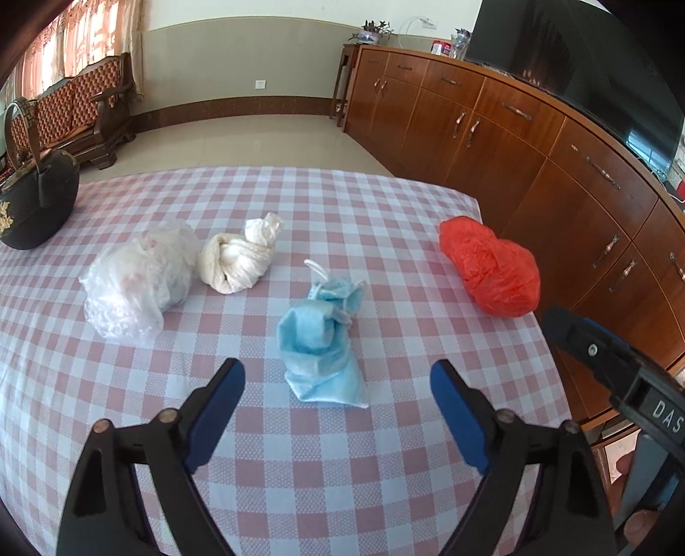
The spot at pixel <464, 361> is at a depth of 16.1 centimetres.
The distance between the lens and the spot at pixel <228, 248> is 15.5 centimetres.
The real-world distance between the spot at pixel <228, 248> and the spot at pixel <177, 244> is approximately 3.3 centimetres.
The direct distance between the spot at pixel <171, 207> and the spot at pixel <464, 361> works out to 29.7 centimetres.
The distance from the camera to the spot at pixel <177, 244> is 13.6 centimetres.
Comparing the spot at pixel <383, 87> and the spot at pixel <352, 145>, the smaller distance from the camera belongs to the spot at pixel <383, 87>.
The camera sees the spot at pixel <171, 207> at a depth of 22.0 centimetres.
